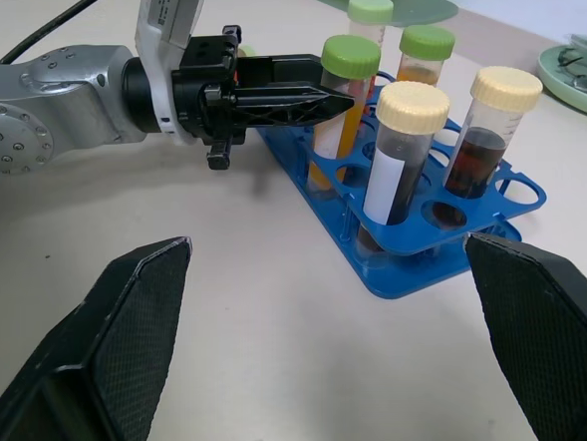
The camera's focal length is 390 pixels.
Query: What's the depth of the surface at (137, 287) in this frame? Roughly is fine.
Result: 3 inches, roughly.
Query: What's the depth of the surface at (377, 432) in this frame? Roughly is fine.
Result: 7 inches, roughly.
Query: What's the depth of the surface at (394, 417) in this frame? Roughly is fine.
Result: 8 inches, roughly.
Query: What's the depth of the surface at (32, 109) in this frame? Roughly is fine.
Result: 9 inches, roughly.
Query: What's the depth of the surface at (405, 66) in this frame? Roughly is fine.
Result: 11 inches, roughly.
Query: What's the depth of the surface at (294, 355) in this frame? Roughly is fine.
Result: 9 inches, roughly.
